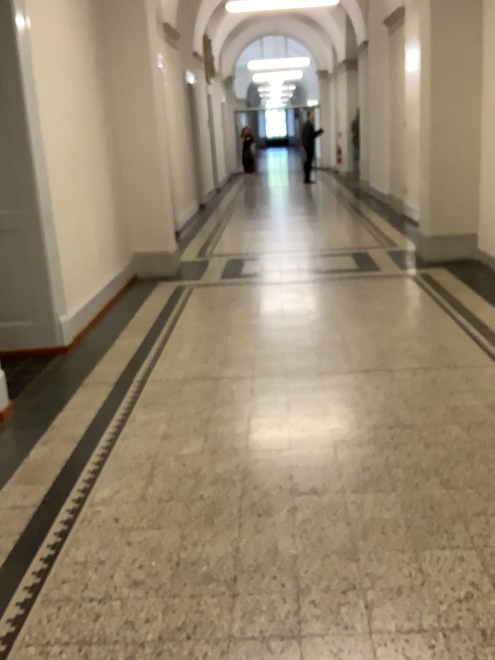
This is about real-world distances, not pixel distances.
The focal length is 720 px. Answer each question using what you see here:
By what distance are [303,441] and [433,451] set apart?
58 centimetres

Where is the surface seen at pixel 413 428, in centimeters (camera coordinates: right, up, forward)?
(78, -46, 338)

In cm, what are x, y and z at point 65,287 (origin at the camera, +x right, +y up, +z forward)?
(-126, 29, 502)

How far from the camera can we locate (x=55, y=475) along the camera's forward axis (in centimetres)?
313

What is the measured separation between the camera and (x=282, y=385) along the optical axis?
404cm

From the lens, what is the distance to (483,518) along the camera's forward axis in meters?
2.58

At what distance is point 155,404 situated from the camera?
386 cm

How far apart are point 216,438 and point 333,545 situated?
1.05 m

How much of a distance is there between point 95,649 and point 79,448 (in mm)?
1407

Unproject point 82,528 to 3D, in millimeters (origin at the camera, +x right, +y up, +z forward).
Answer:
(-609, -732, 2700)

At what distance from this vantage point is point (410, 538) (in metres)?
2.49

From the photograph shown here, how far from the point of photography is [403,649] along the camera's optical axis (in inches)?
77.9

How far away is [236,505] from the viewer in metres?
2.79

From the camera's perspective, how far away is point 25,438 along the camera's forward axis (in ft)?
11.6

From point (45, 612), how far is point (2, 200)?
3.14 m

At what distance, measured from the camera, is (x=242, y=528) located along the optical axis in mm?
2622
